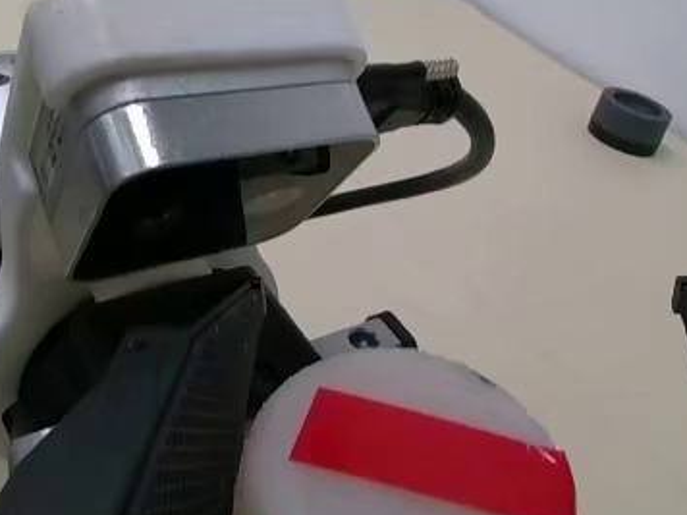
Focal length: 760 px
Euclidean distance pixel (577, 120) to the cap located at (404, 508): 0.622 m
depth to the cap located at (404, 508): 0.094 m
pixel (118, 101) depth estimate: 0.102 m
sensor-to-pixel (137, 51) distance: 0.102 m
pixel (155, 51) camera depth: 0.103 m
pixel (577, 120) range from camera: 0.662 m
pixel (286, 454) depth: 0.098 m
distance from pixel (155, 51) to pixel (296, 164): 0.027 m
